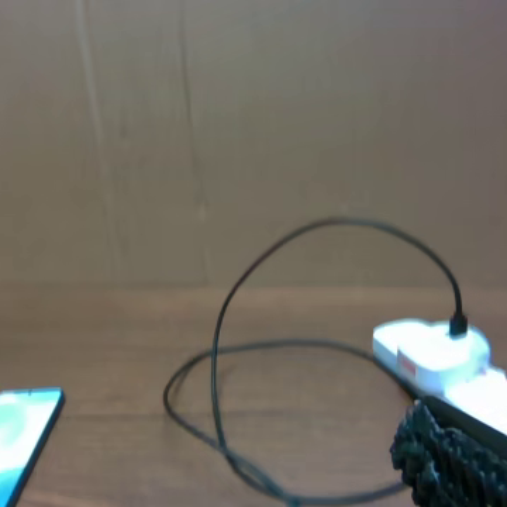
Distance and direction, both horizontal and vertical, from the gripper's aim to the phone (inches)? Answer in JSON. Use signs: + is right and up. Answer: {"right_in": -6.6, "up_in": -10.1}
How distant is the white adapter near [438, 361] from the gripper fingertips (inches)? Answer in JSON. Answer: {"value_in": 13.7}
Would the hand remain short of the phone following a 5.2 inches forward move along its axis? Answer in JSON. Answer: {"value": true}
